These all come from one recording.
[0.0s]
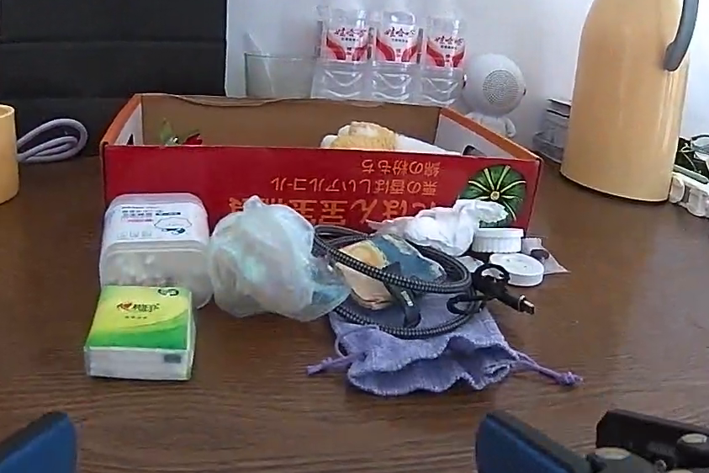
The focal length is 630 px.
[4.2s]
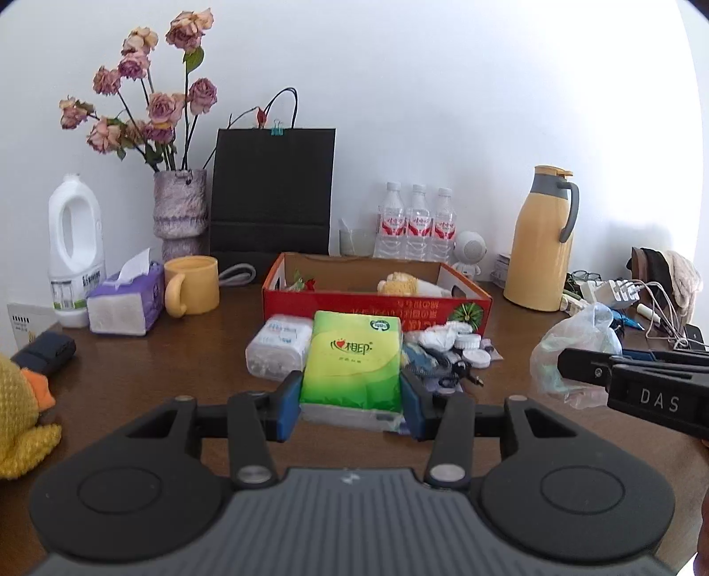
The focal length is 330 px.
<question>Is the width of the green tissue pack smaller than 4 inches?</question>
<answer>yes</answer>
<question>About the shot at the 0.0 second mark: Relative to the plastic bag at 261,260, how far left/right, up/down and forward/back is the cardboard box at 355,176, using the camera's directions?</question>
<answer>right 2.5 inches / up 2.4 inches / forward 4.9 inches</answer>
